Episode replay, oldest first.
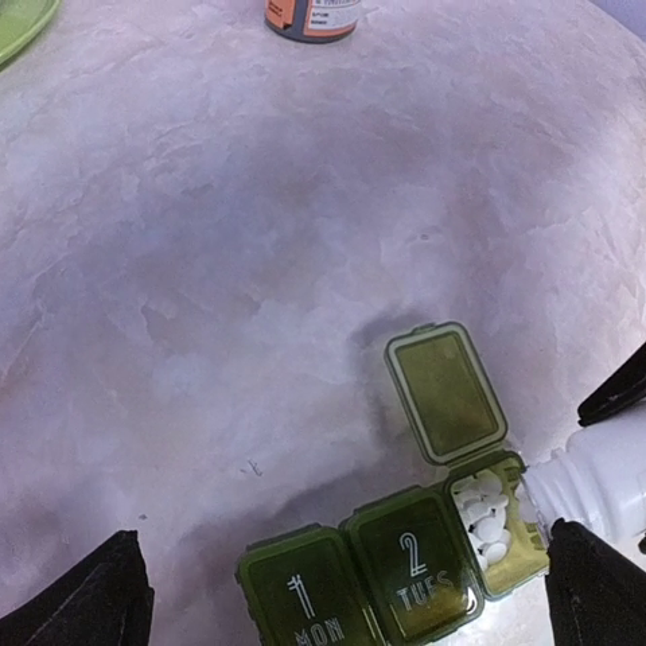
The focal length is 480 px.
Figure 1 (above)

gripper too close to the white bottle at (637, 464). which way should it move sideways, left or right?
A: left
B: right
A: left
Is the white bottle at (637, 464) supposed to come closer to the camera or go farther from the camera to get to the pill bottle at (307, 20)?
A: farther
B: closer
A: farther
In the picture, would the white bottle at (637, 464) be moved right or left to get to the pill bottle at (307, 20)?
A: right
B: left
B: left
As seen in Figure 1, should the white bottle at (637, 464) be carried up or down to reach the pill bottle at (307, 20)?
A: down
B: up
B: up
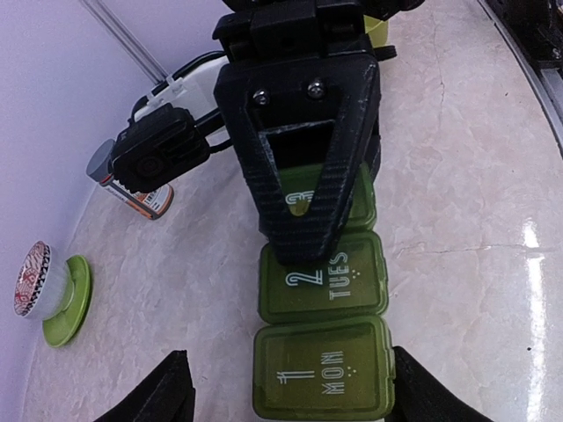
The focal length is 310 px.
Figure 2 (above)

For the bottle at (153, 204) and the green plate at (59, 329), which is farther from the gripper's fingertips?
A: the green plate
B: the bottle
A: the green plate
